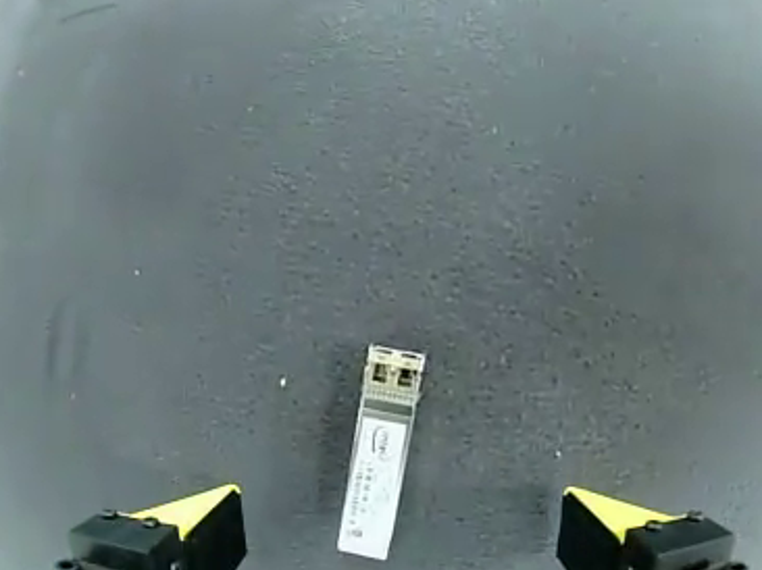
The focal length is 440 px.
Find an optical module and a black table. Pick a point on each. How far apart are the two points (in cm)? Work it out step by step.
Optical module: at (379, 452), depth: about 10.4 cm
Black table: at (400, 96), depth: about 11.4 cm
Difference in the image plane: about 9.8 cm
Depth difference = 11.4 - 10.4 = 1.0 cm
Straight-line distance = sqrt(difference in the image plane^2 + depth difference^2) = sqrt(9.8^2 + 1.0^2) = 9.9 cm
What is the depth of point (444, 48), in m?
0.114
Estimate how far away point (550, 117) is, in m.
0.110
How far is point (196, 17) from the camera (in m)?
0.122
